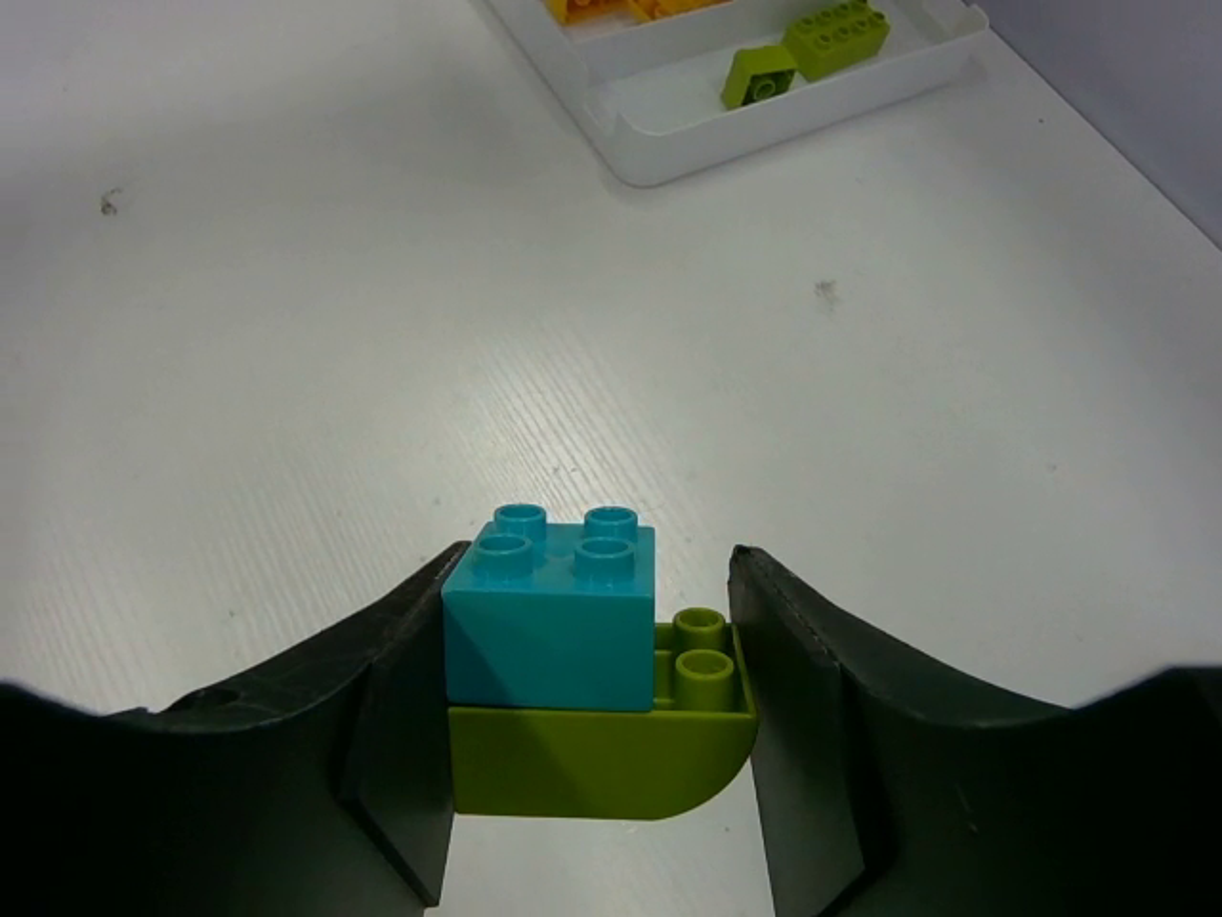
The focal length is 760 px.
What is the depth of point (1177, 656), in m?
0.33
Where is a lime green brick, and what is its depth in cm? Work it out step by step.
Pixel: (760, 71)
Endpoints: (725, 82), (795, 62)
Span in pixels = √((795 − 725)² + (82 − 62)²) = 73 px
Real span ≈ 3.9 cm
Distance = focal length × real span / span in pixels = 760 × 3.9 / 73 = 40.6 cm
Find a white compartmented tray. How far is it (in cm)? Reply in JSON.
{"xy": [638, 86], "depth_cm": 43.6}
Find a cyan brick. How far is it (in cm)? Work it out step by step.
Pixel: (548, 602)
Endpoints: (443, 604), (653, 609)
Span in pixels = √((653 − 443)² + (609 − 604)²) = 210 px
Real span ≈ 3.1 cm
Distance = focal length × real span / span in pixels = 760 × 3.1 / 210 = 11.2 cm
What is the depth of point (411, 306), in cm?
35.3
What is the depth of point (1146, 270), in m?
0.44
